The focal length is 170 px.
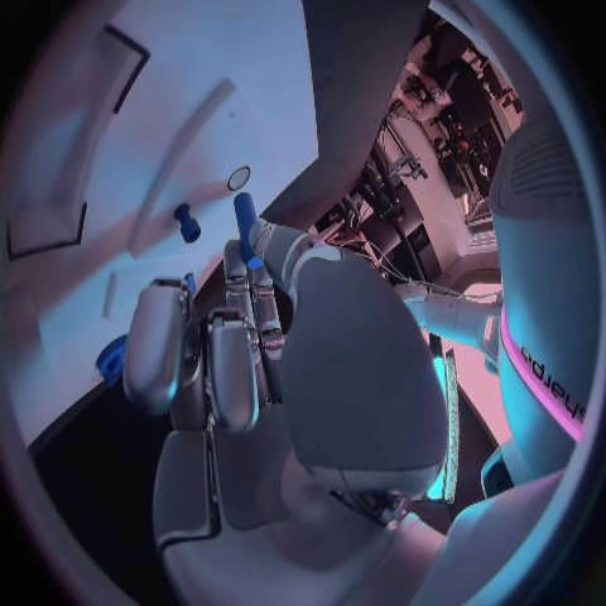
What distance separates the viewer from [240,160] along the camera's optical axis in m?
0.111

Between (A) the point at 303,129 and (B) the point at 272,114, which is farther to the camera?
(A) the point at 303,129

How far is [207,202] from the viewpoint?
0.119 metres

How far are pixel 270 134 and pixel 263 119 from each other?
0.75 inches

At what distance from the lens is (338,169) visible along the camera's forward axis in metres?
0.303

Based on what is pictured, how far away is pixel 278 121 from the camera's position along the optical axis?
0.339ft

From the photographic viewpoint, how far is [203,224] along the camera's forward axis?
0.450 ft

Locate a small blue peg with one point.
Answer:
(243,208)

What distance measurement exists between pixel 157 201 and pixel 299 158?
0.158 m

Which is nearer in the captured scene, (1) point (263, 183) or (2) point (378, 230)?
(1) point (263, 183)

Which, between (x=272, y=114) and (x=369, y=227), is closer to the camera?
(x=272, y=114)

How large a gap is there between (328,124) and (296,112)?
0.065 m

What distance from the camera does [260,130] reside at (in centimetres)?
10.0

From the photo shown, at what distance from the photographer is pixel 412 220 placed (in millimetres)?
1143

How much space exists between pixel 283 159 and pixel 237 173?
0.191ft

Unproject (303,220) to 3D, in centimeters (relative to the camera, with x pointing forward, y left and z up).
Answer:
(45.3, -1.3, 18.4)

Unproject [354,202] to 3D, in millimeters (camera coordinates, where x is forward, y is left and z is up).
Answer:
(1120, -404, 585)

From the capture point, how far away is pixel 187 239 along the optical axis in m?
0.097
